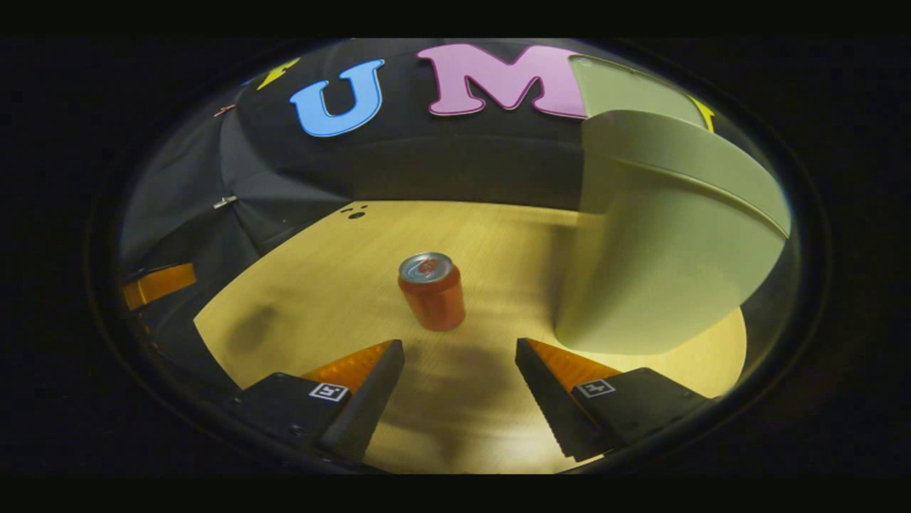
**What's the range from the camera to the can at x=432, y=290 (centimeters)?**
21.8

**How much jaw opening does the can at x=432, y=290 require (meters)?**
0.063

